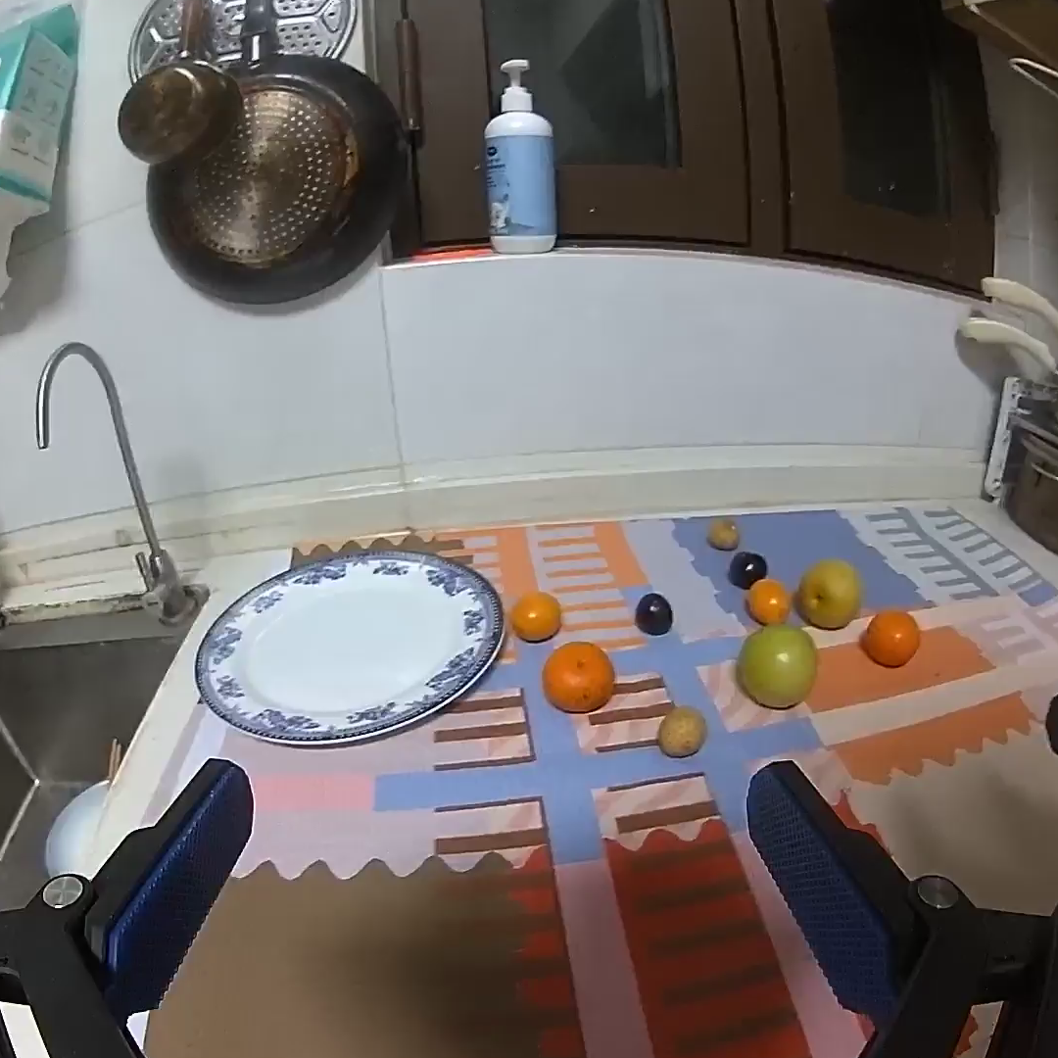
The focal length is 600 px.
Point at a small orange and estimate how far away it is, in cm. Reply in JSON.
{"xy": [580, 673], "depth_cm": 33.0}
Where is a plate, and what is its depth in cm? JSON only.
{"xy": [351, 647], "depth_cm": 40.5}
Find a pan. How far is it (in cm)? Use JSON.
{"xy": [264, 217], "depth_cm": 37.6}
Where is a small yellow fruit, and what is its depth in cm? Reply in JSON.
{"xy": [683, 731], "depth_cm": 29.8}
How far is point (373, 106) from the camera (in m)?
0.345
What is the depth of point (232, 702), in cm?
34.8
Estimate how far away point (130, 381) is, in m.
0.466
